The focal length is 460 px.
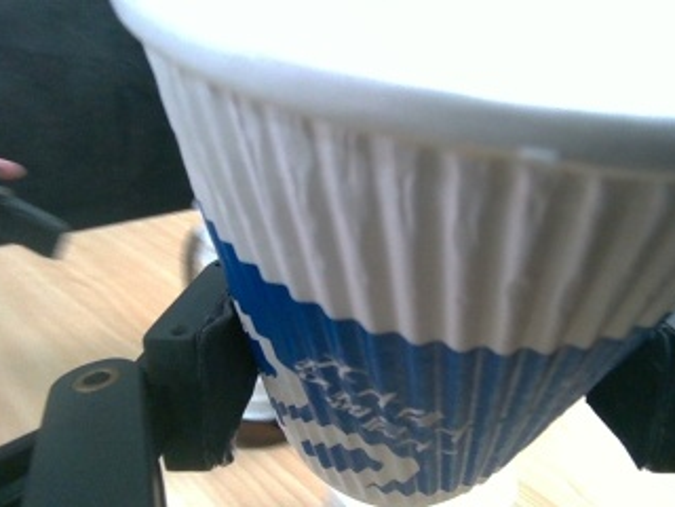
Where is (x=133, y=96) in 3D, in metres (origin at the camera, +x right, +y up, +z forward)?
(-0.553, 0.430, 1.293)

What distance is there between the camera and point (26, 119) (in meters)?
1.16

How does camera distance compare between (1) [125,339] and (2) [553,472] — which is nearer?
(2) [553,472]

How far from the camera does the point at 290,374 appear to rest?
68 millimetres

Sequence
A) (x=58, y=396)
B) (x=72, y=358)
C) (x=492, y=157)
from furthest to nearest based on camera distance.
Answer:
(x=72, y=358) → (x=58, y=396) → (x=492, y=157)

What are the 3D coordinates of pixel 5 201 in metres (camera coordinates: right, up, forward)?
(-0.197, 0.031, 0.287)

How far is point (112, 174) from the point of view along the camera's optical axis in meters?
1.34

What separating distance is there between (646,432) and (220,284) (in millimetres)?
77

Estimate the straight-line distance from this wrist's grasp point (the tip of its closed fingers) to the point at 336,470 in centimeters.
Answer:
4.7

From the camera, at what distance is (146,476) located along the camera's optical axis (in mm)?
52

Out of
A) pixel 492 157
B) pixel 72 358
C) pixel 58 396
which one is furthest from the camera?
pixel 72 358

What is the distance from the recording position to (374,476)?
0.08 metres

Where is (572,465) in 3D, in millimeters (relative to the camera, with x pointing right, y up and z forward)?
(162, -147, 303)

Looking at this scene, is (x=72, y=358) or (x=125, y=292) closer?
(x=72, y=358)

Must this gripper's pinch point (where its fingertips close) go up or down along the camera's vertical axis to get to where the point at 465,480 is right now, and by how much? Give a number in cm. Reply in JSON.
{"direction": "down", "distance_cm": 3.3}

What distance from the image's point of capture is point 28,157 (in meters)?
1.19

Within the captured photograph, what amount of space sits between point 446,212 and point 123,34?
55.75 inches

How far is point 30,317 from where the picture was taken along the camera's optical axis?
425 mm

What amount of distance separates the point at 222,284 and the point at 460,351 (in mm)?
47

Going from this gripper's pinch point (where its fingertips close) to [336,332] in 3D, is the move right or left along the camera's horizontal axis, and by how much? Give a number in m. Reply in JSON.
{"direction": "left", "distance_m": 0.018}

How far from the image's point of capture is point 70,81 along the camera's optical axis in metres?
1.19

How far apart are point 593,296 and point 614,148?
1.8cm

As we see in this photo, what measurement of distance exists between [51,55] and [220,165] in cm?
136.1

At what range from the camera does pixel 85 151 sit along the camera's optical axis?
1.27 meters

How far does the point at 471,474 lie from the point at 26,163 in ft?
4.56

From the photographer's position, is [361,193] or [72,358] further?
[72,358]

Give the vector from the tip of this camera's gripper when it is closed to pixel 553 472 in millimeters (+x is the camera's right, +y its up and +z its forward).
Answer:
(129, -141, 186)
